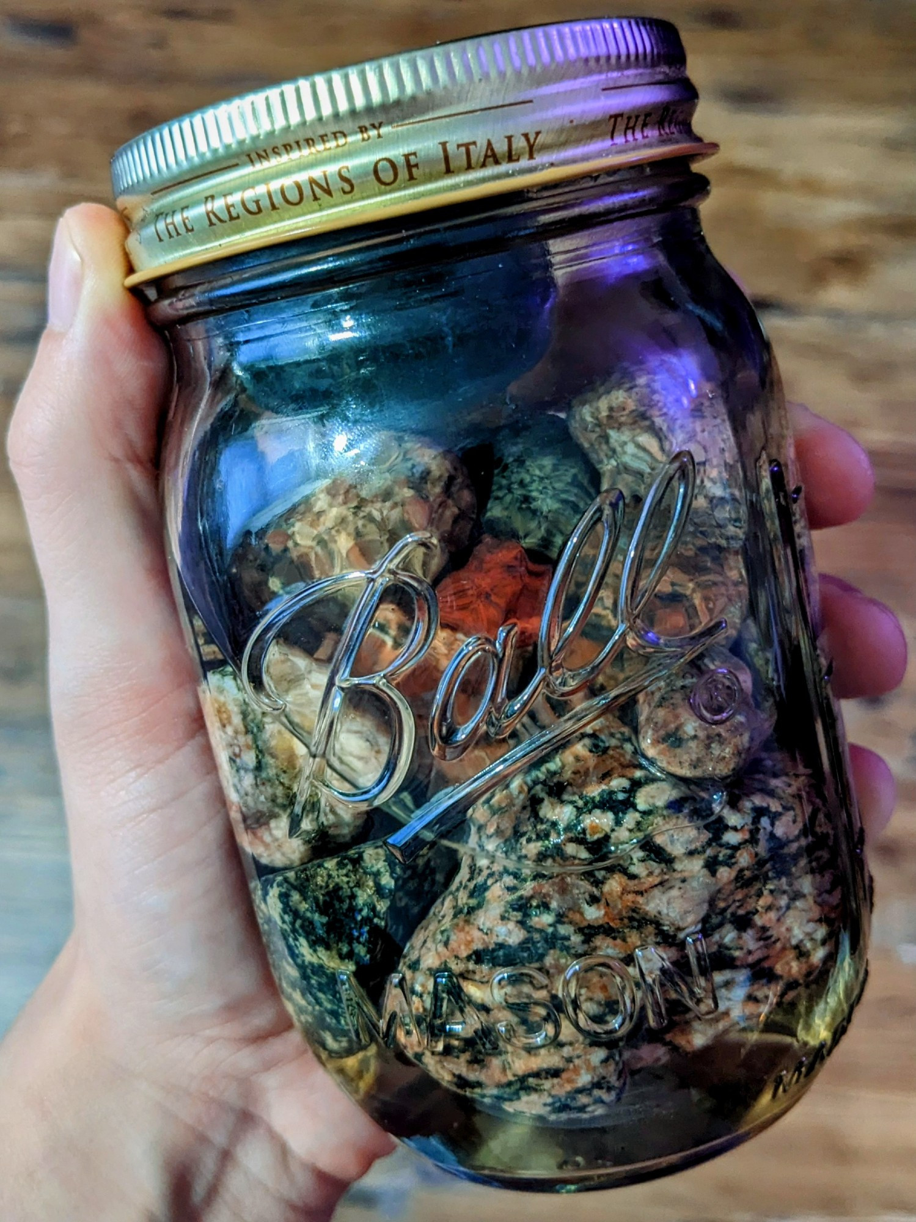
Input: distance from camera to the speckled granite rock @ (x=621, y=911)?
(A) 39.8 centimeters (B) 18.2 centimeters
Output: B
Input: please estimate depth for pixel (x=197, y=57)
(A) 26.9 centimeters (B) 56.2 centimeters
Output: A
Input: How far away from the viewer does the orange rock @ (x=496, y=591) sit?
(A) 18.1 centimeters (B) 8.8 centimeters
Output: A
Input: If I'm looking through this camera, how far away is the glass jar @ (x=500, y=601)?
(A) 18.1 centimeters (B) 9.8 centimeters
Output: A
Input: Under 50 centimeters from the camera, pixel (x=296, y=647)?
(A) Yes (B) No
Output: A
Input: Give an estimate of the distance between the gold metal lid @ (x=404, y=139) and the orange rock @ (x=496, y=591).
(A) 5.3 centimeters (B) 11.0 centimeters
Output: A
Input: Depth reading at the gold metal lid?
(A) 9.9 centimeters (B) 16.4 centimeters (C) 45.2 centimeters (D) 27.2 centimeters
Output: B
